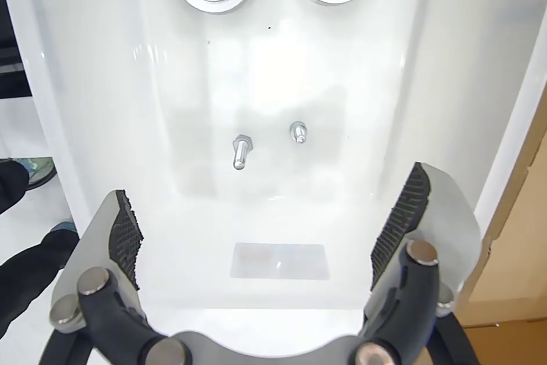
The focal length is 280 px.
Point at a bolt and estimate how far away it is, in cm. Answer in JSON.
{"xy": [242, 144], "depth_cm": 20.1}
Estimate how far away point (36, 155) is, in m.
0.569
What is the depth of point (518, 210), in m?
0.239
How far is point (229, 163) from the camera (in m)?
0.220
